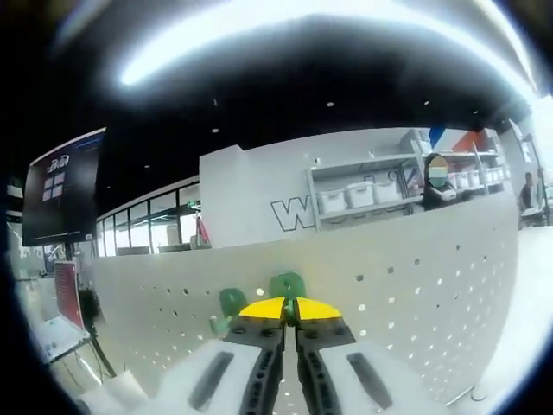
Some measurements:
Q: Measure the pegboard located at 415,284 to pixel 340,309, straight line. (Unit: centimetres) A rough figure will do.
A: 7 cm
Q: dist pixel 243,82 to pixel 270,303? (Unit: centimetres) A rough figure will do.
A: 214 cm
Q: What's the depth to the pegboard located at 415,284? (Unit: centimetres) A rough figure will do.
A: 11 cm
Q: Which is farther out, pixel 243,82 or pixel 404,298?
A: pixel 243,82
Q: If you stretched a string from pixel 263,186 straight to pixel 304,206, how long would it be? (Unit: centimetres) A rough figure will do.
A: 69 cm
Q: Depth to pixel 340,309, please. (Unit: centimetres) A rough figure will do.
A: 12 cm
